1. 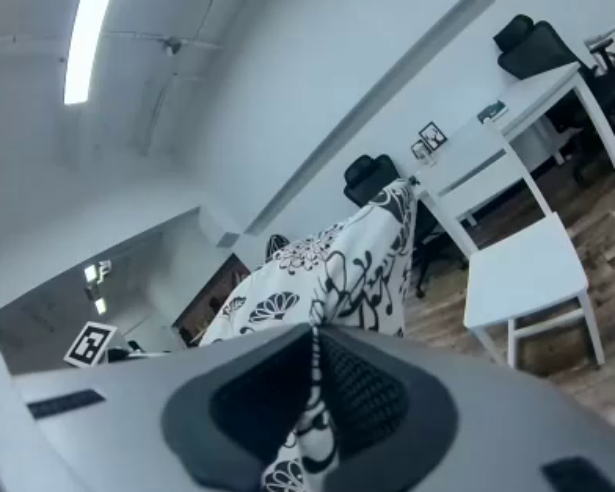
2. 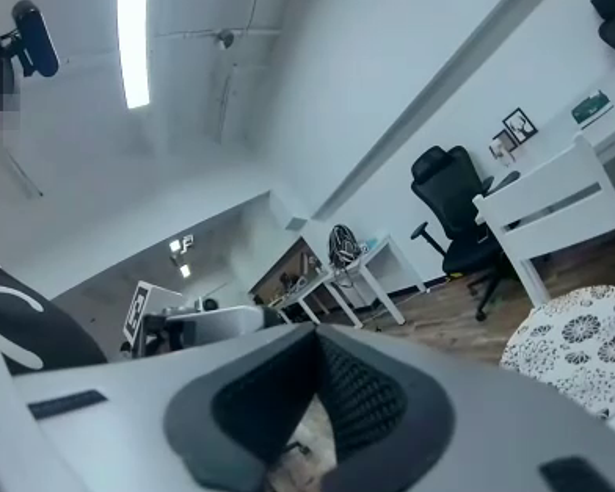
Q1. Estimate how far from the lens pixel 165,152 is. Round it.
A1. 2.7 m

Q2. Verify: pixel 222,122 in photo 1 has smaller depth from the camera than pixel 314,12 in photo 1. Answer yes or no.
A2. no

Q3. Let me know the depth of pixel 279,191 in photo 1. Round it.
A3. 2.5 m

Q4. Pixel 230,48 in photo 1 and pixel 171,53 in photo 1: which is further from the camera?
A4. pixel 230,48 in photo 1

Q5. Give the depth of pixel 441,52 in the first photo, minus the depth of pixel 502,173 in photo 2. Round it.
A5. 0.4 m

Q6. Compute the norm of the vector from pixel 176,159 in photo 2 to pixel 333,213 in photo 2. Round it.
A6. 2.1 m

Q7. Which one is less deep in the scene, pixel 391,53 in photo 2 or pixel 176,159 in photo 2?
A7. pixel 391,53 in photo 2

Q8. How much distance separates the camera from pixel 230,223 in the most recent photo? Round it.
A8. 5.0 m

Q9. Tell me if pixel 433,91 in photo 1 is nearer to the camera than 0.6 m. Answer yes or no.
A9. no

